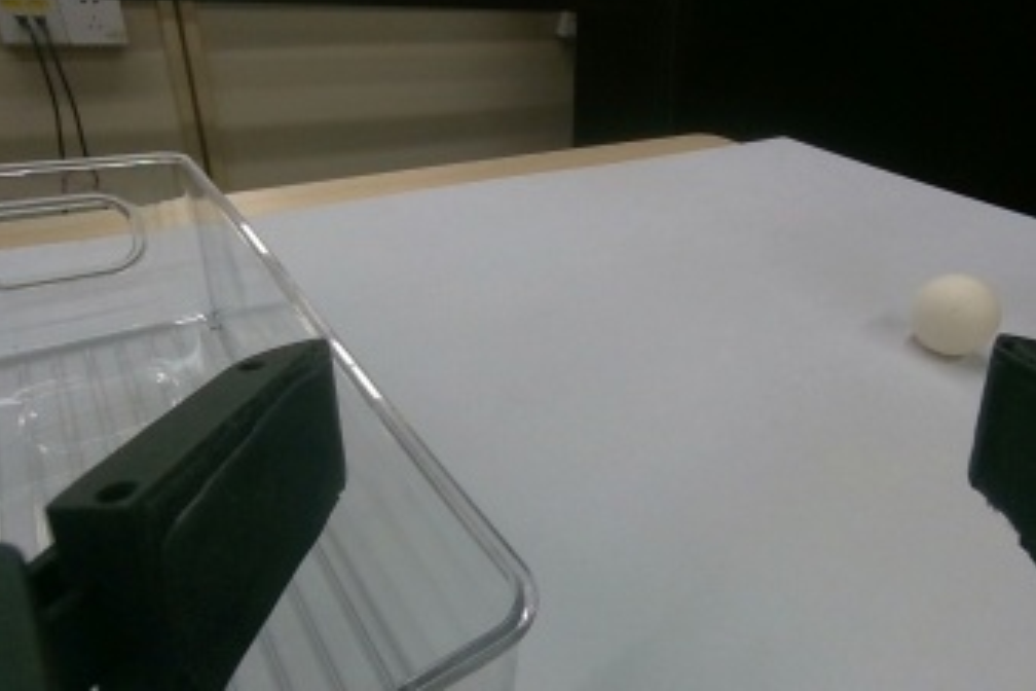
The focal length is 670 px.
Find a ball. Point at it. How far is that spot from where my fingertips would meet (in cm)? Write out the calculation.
Where the fingertips would meet: at (646, 365), depth ≈ 11.4 cm
Ball: at (954, 313), depth ≈ 31.1 cm
Ahead = object depth - fingertip depth = 31.1 - 11.4 = 19.7 cm
Right of the fingertips ≈ 16.1 cm
Down from the fingertips ≈ -1.1 cm
Distance = √(ahead² + right² + down²) = √(19.7² + 16.1² + (-1.1)²) = 25.5 cm
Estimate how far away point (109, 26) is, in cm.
117.1
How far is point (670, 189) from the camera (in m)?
0.515
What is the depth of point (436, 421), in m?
0.253
